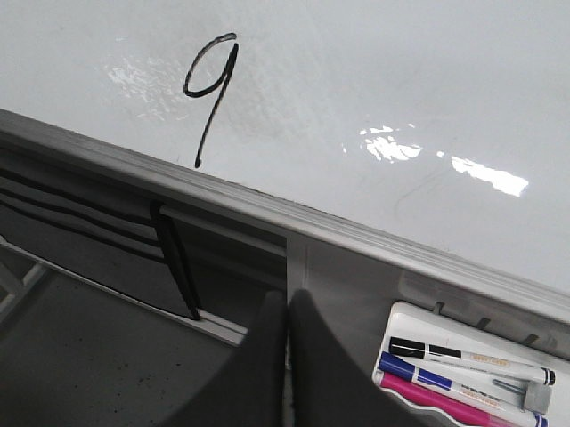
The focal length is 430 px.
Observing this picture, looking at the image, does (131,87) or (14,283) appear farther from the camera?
(14,283)

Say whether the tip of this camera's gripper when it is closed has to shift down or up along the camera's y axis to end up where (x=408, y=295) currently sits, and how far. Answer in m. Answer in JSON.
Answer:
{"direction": "down", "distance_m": 0.054}

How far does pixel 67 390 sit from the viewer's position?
1046mm

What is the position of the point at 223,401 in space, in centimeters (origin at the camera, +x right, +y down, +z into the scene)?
(-1.0, 3.1, 6.9)

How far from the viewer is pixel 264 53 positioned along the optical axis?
0.30 meters

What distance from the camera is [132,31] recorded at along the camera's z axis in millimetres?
334

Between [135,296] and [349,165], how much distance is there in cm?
53.0

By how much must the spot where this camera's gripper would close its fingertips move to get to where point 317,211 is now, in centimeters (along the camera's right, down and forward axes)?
(2.0, -2.7, 19.3)

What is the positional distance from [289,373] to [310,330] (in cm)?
1.9

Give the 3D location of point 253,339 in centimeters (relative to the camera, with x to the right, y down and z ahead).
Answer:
(-0.7, 2.8, 8.9)

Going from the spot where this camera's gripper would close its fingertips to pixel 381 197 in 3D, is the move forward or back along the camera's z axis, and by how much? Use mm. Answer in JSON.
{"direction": "forward", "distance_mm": 178}

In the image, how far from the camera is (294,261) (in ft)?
1.41

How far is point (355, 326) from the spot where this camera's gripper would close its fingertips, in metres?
0.40

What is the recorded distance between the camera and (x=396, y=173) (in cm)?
29.0

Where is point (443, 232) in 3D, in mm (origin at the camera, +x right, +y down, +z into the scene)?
(101, 19, 287)

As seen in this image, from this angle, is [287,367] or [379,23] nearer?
[287,367]

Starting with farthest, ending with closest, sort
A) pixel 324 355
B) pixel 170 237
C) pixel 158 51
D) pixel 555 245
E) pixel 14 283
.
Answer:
pixel 14 283 > pixel 170 237 > pixel 158 51 > pixel 555 245 > pixel 324 355

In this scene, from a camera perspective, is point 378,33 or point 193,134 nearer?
point 378,33

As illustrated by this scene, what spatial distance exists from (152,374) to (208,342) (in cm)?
14.9

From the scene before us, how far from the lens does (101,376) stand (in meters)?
1.07

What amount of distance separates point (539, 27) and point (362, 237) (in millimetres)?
163

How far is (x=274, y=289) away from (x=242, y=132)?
24.9 cm

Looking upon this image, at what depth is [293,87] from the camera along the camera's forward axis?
0.30 m

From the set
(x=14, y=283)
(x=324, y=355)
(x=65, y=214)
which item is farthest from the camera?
(x=14, y=283)

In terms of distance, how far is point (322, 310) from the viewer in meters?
0.50

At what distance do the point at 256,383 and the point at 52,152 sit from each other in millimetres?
372

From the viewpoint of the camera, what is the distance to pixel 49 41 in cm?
35.7
